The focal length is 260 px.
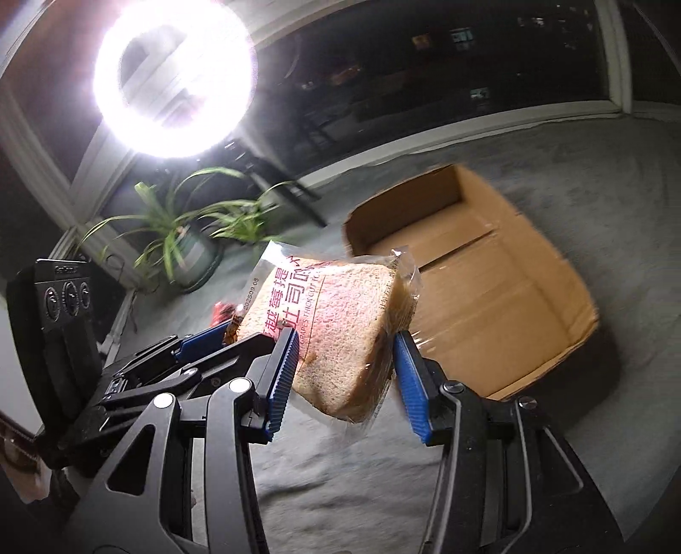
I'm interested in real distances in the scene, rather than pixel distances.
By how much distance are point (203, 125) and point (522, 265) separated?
17.22 inches

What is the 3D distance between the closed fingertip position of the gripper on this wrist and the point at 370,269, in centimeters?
3.9

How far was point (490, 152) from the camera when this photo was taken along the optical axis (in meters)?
0.37

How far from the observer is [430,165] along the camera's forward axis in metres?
0.41

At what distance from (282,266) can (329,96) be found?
1.354 ft

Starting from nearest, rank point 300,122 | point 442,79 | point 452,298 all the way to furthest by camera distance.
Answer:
point 452,298 < point 442,79 < point 300,122

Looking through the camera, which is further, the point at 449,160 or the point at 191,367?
the point at 449,160

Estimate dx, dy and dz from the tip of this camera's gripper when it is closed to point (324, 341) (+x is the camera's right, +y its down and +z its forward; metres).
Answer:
(-0.010, 0.000, 0.000)

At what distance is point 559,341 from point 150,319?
0.84 m

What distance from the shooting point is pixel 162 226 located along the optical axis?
1.491 ft

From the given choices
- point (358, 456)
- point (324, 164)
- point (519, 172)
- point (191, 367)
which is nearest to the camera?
point (191, 367)

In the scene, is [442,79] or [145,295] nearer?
[442,79]

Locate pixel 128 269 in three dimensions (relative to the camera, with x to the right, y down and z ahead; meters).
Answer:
(-0.791, 0.002, 0.739)

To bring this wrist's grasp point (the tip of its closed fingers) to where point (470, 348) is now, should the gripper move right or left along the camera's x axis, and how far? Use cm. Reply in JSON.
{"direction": "right", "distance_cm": 12.0}

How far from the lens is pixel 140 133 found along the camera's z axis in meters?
0.28

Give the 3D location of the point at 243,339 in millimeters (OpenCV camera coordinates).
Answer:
(-52, 38, 130)

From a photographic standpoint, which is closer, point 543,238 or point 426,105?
point 543,238

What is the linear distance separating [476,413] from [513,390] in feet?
0.38

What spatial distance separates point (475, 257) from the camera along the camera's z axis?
0.896 ft

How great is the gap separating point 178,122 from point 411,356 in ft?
1.37

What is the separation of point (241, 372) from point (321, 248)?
30.1cm

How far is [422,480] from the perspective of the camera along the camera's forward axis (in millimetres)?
166

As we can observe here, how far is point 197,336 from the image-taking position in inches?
6.32

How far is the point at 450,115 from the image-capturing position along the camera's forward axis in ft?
1.39

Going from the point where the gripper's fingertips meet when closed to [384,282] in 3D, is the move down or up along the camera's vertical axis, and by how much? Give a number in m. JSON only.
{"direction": "up", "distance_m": 0.030}

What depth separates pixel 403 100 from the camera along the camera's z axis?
0.41m

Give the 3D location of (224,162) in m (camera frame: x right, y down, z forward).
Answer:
(-0.192, -0.175, 0.375)
